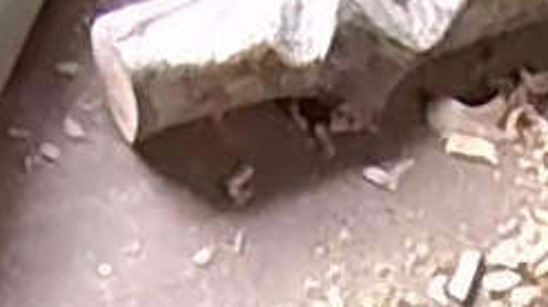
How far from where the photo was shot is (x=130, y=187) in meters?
0.752

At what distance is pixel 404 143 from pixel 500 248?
0.268ft

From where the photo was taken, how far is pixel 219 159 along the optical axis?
76.5cm

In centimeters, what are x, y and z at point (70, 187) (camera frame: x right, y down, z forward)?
(-10.9, 1.9, 75.0)

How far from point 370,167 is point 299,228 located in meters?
0.054

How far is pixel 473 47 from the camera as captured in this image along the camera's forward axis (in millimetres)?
800

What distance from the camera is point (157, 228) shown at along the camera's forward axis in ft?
2.428

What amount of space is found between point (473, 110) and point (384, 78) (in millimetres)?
58

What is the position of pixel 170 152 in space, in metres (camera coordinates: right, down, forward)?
(-0.056, -0.001, 0.762)

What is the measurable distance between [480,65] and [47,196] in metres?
0.254

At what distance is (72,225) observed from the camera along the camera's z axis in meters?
0.737

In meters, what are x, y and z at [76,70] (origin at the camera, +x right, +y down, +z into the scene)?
(-0.113, -0.048, 0.804)

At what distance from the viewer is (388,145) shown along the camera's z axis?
0.769 m

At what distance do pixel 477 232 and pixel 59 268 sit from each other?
0.221 metres

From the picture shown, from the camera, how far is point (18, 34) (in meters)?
0.757

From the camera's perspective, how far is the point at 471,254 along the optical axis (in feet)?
2.399

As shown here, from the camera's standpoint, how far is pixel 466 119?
2.531 ft
